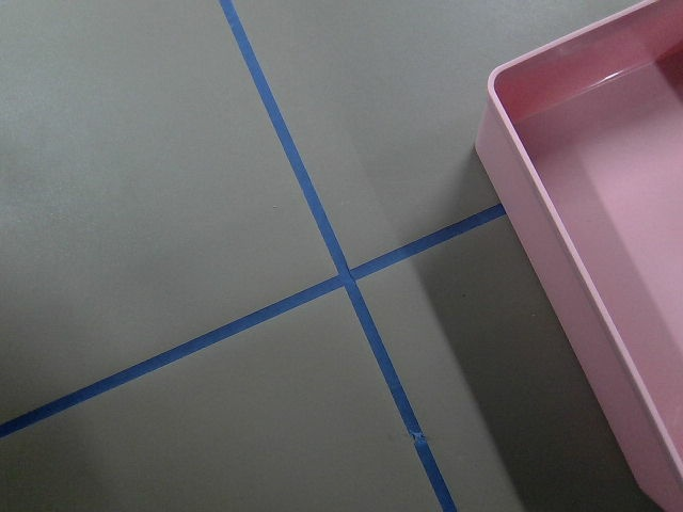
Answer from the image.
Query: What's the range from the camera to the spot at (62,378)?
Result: 16.1 in
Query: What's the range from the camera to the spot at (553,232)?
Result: 12.1 in
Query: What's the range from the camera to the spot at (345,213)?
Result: 16.0 in
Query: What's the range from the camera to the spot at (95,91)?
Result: 17.1 in
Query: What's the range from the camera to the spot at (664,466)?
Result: 11.4 in
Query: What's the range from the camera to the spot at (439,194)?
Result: 15.9 in
